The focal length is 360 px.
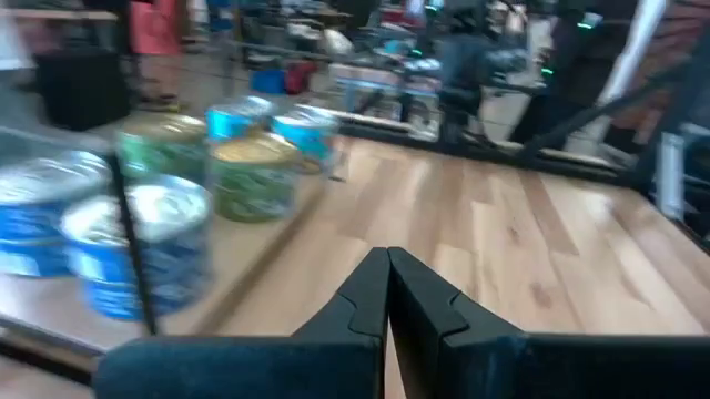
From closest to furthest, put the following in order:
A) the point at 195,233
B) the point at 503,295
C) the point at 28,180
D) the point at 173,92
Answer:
the point at 195,233
the point at 28,180
the point at 503,295
the point at 173,92

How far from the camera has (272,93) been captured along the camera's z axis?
15.633ft

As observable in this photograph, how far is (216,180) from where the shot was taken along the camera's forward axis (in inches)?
13.31

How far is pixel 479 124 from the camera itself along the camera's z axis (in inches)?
28.67

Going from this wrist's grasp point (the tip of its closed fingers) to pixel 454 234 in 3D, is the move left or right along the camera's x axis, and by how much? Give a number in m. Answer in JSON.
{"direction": "right", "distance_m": 0.115}

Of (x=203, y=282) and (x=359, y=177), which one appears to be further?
(x=359, y=177)

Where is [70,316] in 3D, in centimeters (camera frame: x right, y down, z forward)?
(-18.9, 7.5, 23.5)

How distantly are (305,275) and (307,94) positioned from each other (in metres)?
4.60

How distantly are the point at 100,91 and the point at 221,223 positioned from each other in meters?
3.44

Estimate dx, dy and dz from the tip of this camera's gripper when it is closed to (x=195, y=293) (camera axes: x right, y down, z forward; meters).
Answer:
(-0.124, 0.045, 0.143)

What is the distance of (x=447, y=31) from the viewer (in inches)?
21.32

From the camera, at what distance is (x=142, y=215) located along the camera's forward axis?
23.0cm

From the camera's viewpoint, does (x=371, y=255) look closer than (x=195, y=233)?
Yes

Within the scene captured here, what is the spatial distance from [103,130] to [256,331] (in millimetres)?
3522

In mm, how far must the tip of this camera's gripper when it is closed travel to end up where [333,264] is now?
281

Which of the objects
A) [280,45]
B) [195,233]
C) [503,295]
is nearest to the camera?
[195,233]

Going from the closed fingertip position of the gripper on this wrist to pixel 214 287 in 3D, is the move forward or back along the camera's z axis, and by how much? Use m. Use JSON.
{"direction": "forward", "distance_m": 0.163}

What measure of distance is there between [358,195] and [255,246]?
0.23 metres

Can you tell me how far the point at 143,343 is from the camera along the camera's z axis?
0.114 feet

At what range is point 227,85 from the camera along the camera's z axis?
467.8 centimetres

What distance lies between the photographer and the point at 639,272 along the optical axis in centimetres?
43.1

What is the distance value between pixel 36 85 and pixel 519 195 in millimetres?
3480

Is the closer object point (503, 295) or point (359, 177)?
point (503, 295)

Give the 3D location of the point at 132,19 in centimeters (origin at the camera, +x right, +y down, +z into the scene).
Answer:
(-241.0, -197.2, 381.7)

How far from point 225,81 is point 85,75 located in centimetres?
211.6

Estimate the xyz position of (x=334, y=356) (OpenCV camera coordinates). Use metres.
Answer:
(-0.002, 0.015, 0.035)

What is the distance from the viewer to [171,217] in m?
0.23
